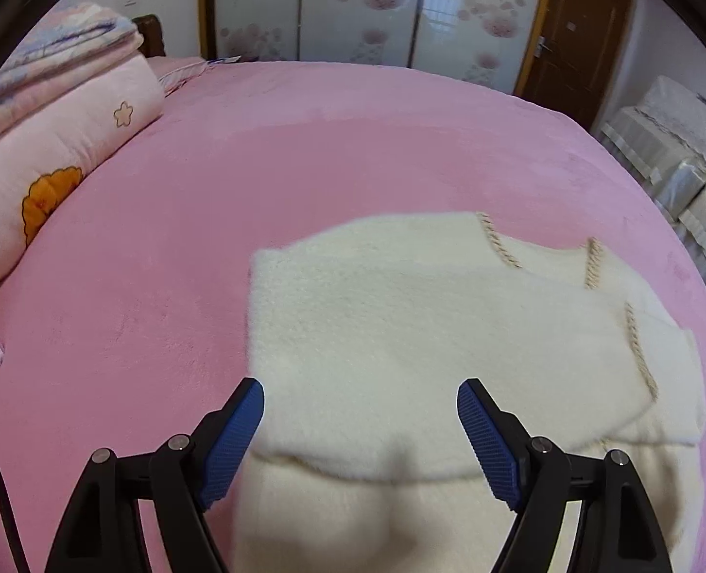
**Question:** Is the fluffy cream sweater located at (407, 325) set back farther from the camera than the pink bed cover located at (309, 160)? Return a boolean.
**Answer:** False

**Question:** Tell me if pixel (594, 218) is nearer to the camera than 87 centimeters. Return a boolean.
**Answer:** True

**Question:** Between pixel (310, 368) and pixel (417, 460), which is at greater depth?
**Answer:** Pixel (310, 368).

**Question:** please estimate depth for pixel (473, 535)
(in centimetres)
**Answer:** About 12.9 centimeters.

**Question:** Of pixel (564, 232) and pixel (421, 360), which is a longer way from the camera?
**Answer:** Pixel (564, 232).

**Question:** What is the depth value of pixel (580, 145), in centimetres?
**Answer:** About 68.7 centimeters.

